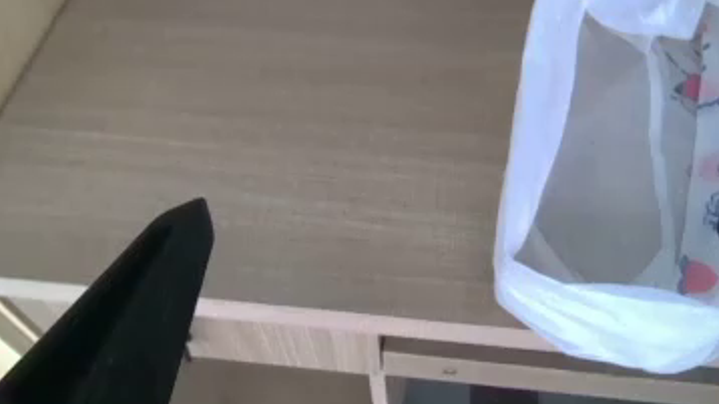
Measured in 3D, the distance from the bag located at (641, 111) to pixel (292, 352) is 336 millimeters.
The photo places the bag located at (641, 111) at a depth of 504 millimeters.
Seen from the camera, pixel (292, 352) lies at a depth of 522 millimeters.
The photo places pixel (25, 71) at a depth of 555 millimeters.
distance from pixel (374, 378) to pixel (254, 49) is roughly 311 millimeters
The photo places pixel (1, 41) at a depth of 530 millimeters.
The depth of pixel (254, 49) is 567 millimeters.
